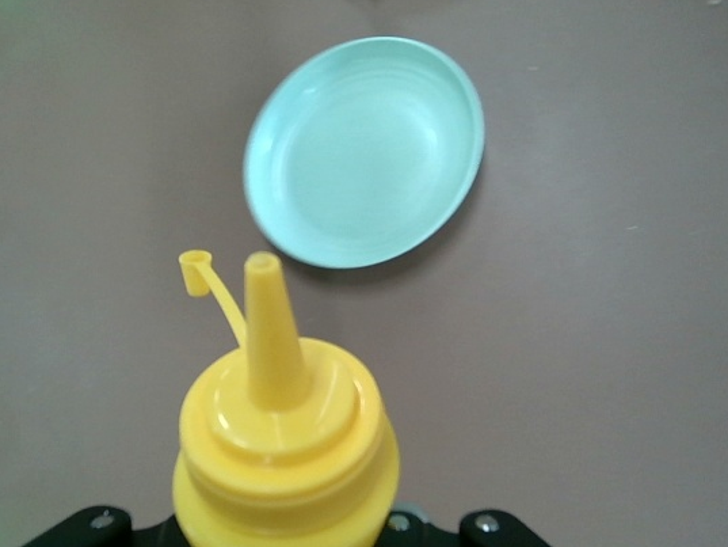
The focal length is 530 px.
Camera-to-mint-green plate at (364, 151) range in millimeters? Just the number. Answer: 441
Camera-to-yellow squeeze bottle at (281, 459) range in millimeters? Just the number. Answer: 88
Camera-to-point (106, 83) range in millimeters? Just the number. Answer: 577
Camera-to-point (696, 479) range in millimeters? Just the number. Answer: 317
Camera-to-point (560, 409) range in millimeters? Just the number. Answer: 350
